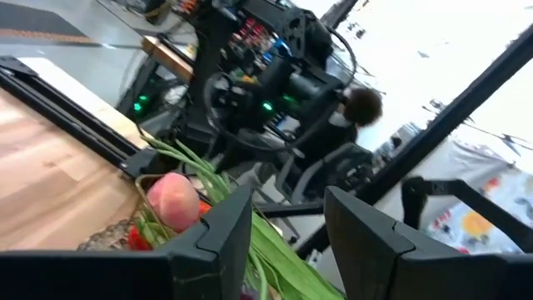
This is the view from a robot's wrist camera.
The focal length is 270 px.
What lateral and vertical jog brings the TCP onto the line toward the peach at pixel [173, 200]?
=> left: 136 mm, down: 126 mm
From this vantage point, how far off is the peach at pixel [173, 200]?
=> 356 mm
